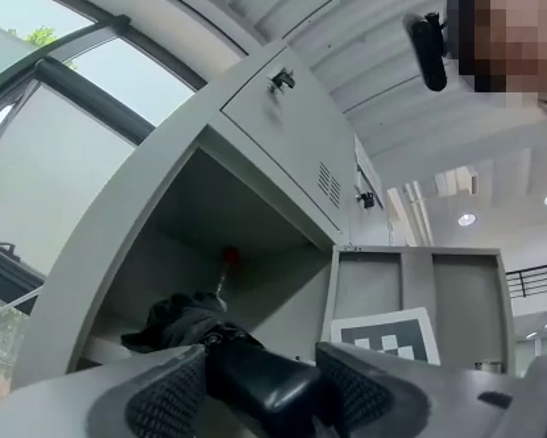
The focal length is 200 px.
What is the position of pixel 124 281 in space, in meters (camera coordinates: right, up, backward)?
(-0.350, -0.138, -0.381)

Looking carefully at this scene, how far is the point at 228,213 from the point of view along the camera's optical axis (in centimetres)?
35.0

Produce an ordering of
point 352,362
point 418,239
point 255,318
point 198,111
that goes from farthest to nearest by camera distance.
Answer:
point 418,239, point 255,318, point 198,111, point 352,362

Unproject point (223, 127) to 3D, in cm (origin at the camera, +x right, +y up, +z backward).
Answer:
(-5.1, 9.7, -19.9)

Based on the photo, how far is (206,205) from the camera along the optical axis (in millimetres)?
345

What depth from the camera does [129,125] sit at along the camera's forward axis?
0.785 m

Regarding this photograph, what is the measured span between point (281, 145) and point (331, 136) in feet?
0.697

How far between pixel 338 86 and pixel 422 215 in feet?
15.408

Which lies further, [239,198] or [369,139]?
[369,139]

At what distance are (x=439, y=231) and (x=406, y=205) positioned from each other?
173.4 cm

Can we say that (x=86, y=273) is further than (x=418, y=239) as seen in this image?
No

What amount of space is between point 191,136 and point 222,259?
33.7 centimetres

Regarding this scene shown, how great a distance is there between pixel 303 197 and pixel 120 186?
0.212 meters

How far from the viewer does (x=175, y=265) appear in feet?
1.568

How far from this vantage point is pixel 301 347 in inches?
9.73

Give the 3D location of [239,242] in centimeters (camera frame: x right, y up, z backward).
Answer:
(-7.5, -5.0, -42.6)

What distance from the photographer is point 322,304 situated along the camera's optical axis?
0.272 metres

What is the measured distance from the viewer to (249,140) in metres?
0.223

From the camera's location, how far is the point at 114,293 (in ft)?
1.167

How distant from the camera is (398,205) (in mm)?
4390

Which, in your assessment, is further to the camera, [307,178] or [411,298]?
[307,178]

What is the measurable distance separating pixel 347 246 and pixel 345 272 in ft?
0.132

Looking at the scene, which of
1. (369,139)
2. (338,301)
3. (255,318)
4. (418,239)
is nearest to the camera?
(338,301)
